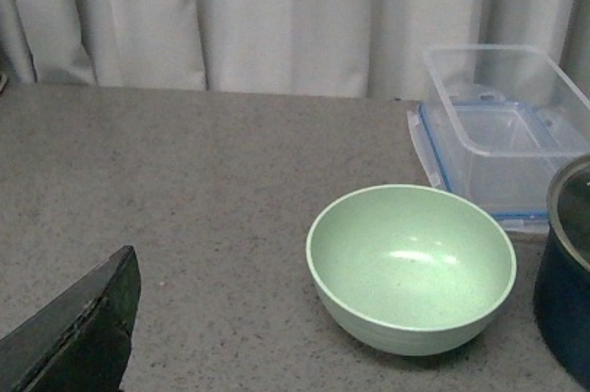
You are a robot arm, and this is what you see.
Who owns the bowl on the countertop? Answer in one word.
Unknown
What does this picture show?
It shows an empty light green bowl on a speckled countertop, next to a clear plastic container and a dark pot, with a pale curtain behind.
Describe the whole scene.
A pale green bowl sits empty on a speckled grey-brown countertop, with a dark pot with a lid partly in view at the right edge. Behind the bowl is a clear plastic container with a blue-trimmed lid, and a light-coloured curtain hangs along the back. A dark gripper part shows at the lower left.
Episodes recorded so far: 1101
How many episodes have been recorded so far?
1101 episodes
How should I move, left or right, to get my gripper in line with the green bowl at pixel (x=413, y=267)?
right
